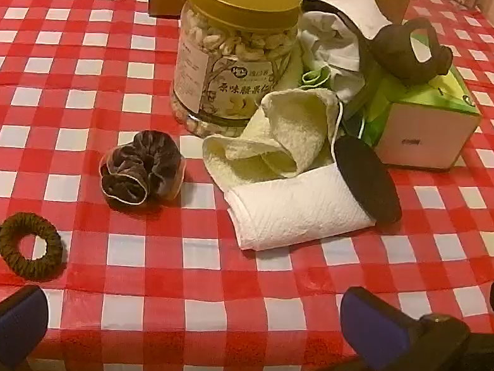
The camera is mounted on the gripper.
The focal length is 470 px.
The white paper towel roll seen at x=314, y=205 has a width of 5cm.
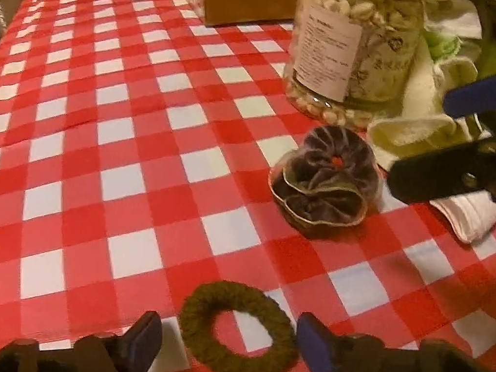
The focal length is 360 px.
The dark scrunchie seen at x=210, y=299 has a width of 6cm.
